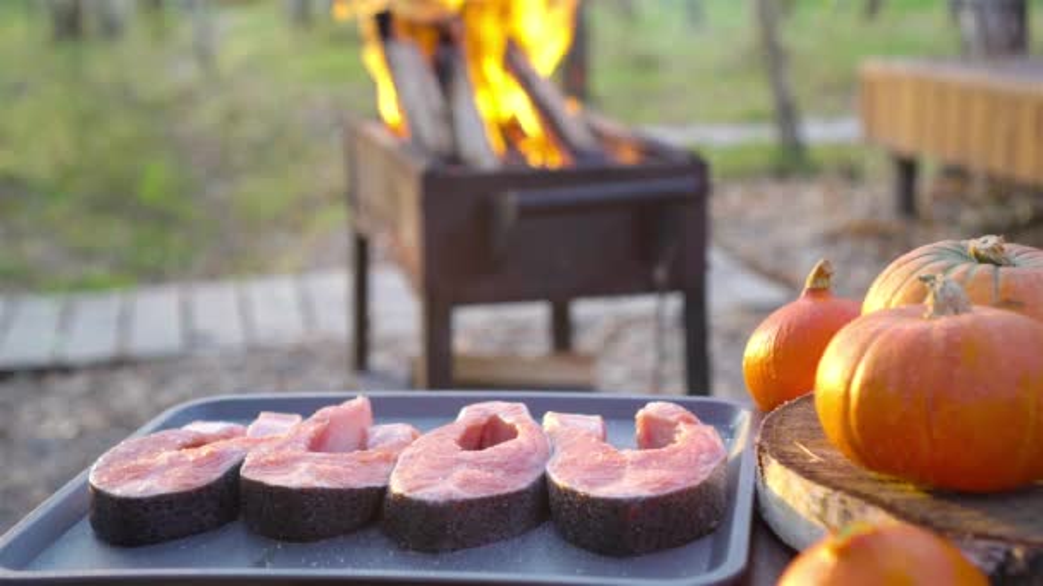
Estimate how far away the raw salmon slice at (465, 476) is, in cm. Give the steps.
Edges: (385, 494), (546, 494)
Actual size ~ 16.6 cm
Apparent size = 546 - 385 = 161 px
Focal length ~ 1230 px
Distance from the camera = focal length * actual size / apparent size = 1230 * 16.6 / 161 = 126.8 cm
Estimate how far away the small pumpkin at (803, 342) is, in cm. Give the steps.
Edges: (857, 300), (756, 409)
Actual size ~ 19.5 cm
Apparent size = sqrt((857 - 756)**2 + (409 - 300)**2) = 149 px
Distance from the camera = focal length * actual size / apparent size = 1230 * 19.5 / 149 = 161.0 cm
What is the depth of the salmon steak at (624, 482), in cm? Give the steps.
Edges: (545, 475), (728, 475)
Actual size ~ 18.6 cm
Apparent size = 728 - 545 = 183 px
Distance from the camera = focal length * actual size / apparent size = 1230 * 18.6 / 183 = 125.0 cm
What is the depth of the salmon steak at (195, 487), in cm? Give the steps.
Edges: (88, 475), (302, 419)
Actual size ~ 23.6 cm
Apparent size = sqrt((302 - 88)**2 + (475 - 419)**2) = 221 px
Distance from the camera = focal length * actual size / apparent size = 1230 * 23.6 / 221 = 131.3 cm
